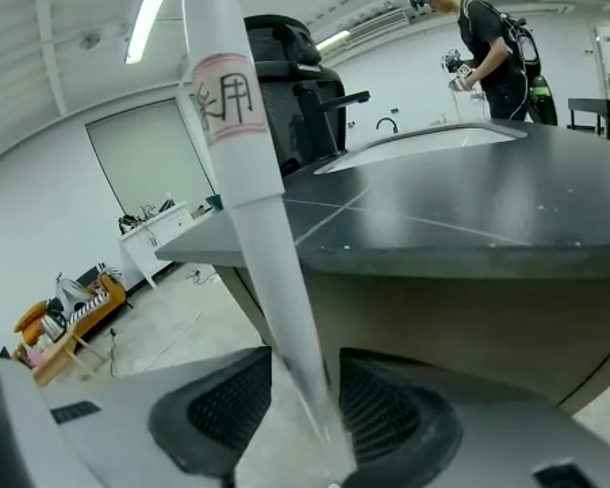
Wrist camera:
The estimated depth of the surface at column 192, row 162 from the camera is 306.3 cm.
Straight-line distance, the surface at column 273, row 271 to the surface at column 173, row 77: 402.9 cm.
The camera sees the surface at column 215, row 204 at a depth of 321.6 cm.
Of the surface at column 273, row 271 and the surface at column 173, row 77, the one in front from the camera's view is the surface at column 273, row 271.
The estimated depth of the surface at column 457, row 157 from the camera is 12.5 cm.
